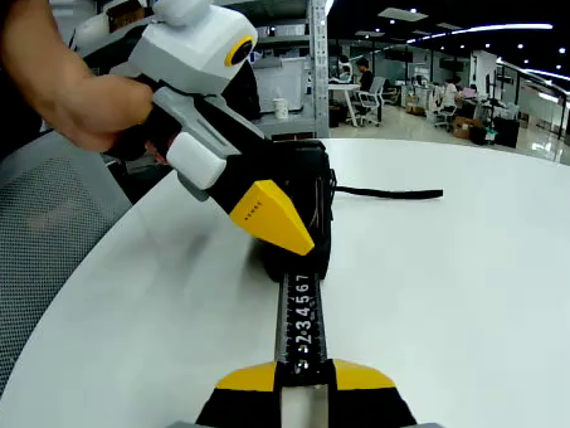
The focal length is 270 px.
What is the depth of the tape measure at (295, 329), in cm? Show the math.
Actual size ~ 2.5 cm
Edges: (277, 330), (322, 328)
Size in the image = sqrt((322 - 277)**2 + (330 - 328)**2) = 45 px
Depth = focal length * actual size / size in the image = 270 * 2.5 / 45 = 15.0 cm
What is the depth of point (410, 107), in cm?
502.1
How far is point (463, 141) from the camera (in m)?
3.65
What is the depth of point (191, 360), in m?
0.13
